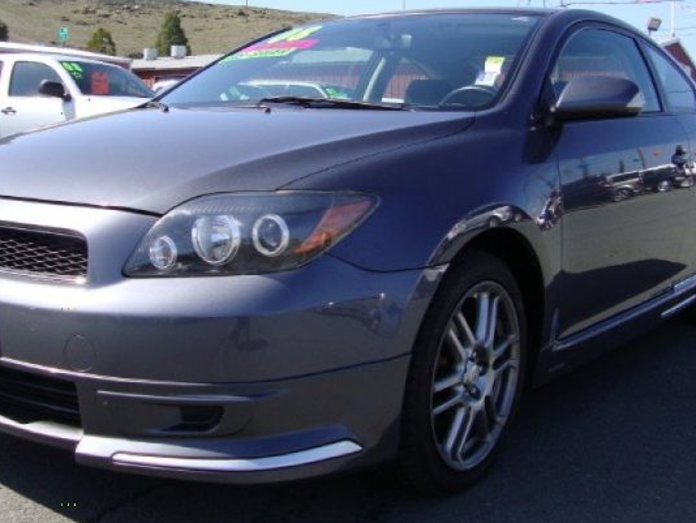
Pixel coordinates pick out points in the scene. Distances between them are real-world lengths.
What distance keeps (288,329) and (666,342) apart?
3.30m

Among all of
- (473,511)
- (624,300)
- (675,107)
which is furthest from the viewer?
(675,107)

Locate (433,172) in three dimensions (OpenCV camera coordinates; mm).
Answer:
(252, -263, 2625)

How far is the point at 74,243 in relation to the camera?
236cm

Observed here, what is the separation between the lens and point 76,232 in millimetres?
2340

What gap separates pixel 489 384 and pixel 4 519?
5.04 ft

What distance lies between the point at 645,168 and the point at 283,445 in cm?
228

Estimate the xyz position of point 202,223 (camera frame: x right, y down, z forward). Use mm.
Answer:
(-378, -99, 2291)

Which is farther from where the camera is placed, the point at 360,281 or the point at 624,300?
the point at 624,300

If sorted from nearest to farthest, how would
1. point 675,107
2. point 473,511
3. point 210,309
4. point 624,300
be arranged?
point 210,309 < point 473,511 < point 624,300 < point 675,107

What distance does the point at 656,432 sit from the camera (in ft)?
11.4

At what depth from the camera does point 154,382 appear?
2.20 m

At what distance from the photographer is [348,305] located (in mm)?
2301

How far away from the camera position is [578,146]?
3.32 metres

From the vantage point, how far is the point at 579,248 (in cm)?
327

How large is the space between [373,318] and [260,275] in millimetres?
332

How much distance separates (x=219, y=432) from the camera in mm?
2228

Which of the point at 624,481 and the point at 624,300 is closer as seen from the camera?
the point at 624,481

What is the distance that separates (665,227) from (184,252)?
2.54m

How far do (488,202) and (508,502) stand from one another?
0.93m

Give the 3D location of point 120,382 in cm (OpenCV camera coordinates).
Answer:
(-57, 30, 222)

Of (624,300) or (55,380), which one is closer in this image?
(55,380)

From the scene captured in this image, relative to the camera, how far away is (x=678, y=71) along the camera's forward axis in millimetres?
4894
